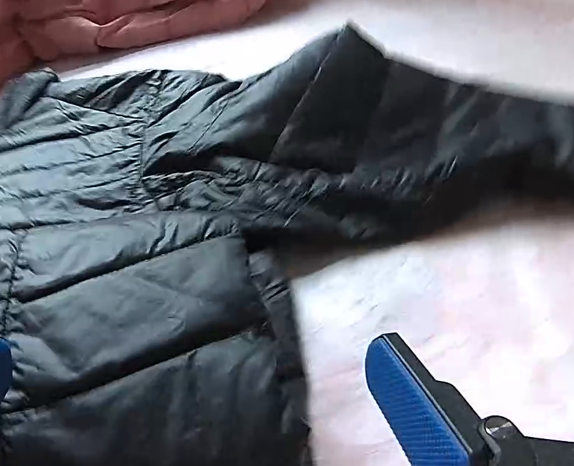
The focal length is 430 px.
Which is the more distant of the bed near (501, 336) and pixel (135, 413)?
the bed near (501, 336)
Is pixel (374, 246) nearer to the camera than pixel (181, 369), or the other way round?
pixel (181, 369)
Using depth, how far is the bed near (501, 336) from pixel (66, 384)?
approximately 180 mm
how far away is pixel (263, 190) from the camera in this shot
approximately 229 mm
Please tell me the depth of pixel (212, 32) as seen from the camera.
approximately 523 mm
Which object, pixel (355, 355) or pixel (66, 384), has more distance to the camera?
pixel (355, 355)
